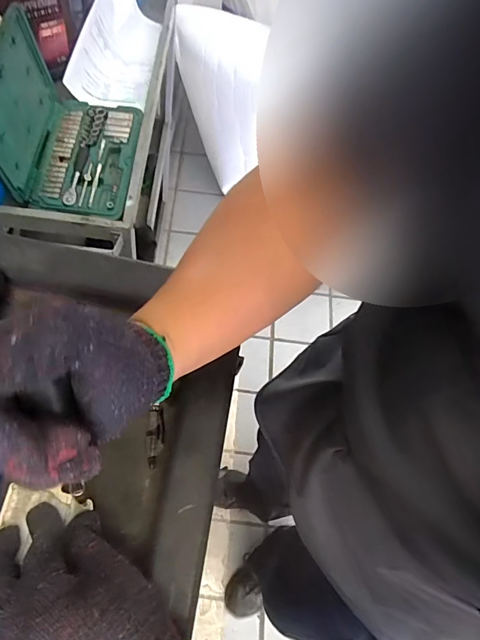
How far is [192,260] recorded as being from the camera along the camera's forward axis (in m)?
0.310

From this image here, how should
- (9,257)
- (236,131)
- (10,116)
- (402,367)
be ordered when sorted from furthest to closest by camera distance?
(236,131)
(10,116)
(9,257)
(402,367)

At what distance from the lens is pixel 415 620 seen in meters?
0.439

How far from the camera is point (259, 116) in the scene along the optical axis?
1.707 metres

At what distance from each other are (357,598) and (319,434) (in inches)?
9.13

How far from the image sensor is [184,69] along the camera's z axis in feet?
4.467

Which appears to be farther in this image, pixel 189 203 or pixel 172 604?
pixel 189 203

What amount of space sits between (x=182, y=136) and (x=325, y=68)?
0.604 meters

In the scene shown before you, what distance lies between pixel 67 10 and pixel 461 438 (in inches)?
39.26

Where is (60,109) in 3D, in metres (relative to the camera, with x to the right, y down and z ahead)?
(-0.367, -0.407, 0.826)

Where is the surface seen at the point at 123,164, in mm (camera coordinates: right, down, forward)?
(-230, -282, 793)

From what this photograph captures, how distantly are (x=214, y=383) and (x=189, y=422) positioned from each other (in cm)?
4.1

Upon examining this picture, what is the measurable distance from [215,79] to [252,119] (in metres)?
0.262

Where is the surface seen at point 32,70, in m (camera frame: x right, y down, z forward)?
(-0.386, -0.444, 0.754)

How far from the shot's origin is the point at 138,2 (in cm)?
100.0

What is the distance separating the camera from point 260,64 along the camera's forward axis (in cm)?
158.7

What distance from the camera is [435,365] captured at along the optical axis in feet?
0.953

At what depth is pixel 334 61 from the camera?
6.183ft

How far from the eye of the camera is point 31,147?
0.753 m

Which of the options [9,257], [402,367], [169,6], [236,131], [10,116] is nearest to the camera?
[402,367]

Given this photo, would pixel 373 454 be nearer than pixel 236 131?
Yes

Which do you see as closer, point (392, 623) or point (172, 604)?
point (172, 604)

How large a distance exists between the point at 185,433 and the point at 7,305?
0.727 ft
